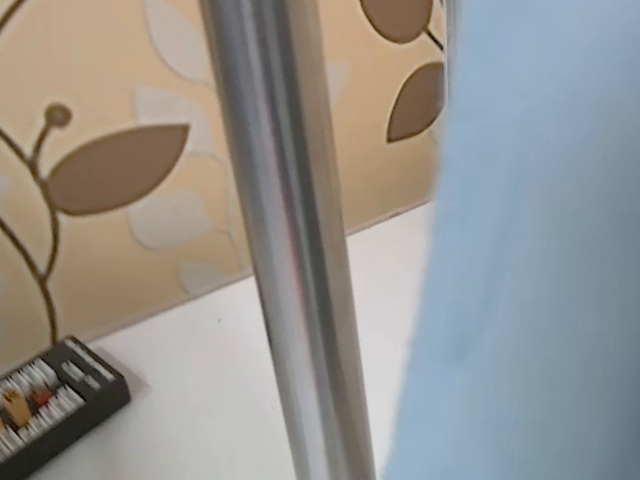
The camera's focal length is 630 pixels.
Question: Determine whether point (84,356) is positioned farther from the camera than point (11,299).
(a) No
(b) Yes
Answer: a

Question: Camera-to-point (85,400) range?
(a) 897 millimetres
(b) 595 millimetres
(c) 1352 millimetres
(d) 395 millimetres
Answer: d

Question: Give me the range from the camera to point (44,445).
(a) 381 millimetres
(b) 91 millimetres
(c) 777 millimetres
(d) 187 millimetres
Answer: a

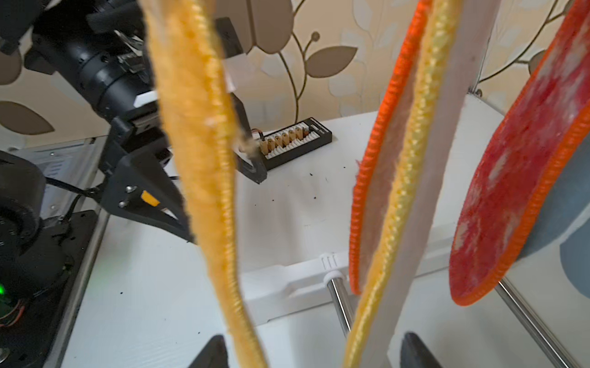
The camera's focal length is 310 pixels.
Question: Determine whether point (290,24) is positioned farther from the camera than point (96,260).
(a) Yes
(b) No
Answer: a

Question: Camera-to-point (357,56) range?
(a) 622 millimetres
(b) 296 millimetres
Answer: a

Question: Give me the range from the camera to point (120,304).
(a) 357 millimetres
(b) 622 millimetres
Answer: a

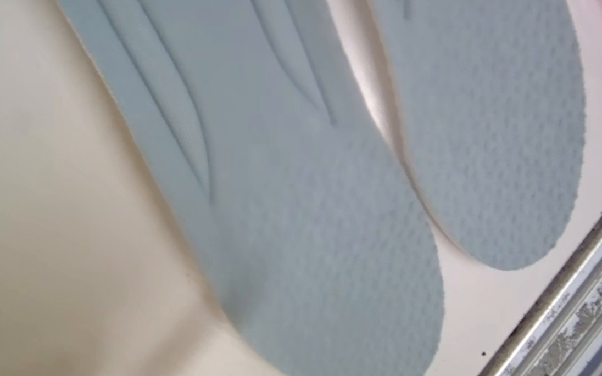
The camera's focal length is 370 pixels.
Question: Determine whether point (549,138) is positioned farther from the camera than point (185,124).
(a) No
(b) Yes
Answer: b

Question: Camera-to-point (488,89) range?
(a) 306 millimetres
(b) 612 millimetres
(c) 1222 millimetres
(d) 153 millimetres
Answer: d

Question: Give me the range from the camera to point (309,214).
(a) 136 millimetres
(b) 88 millimetres
(c) 210 millimetres
(d) 324 millimetres
Answer: a

